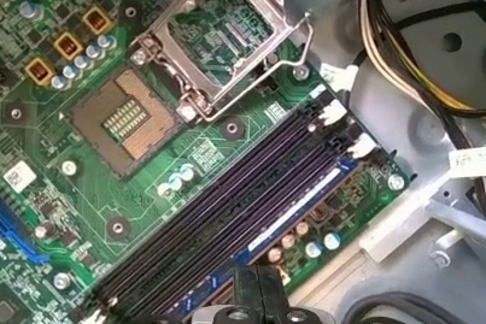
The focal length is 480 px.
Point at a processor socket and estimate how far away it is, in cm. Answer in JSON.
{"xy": [127, 115], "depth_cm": 23.2}
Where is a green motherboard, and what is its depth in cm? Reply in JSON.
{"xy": [19, 69], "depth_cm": 23.1}
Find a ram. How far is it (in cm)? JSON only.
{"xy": [296, 206], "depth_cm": 21.2}
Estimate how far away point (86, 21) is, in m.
0.222
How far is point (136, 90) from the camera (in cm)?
23.0
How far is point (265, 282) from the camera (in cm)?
14.7
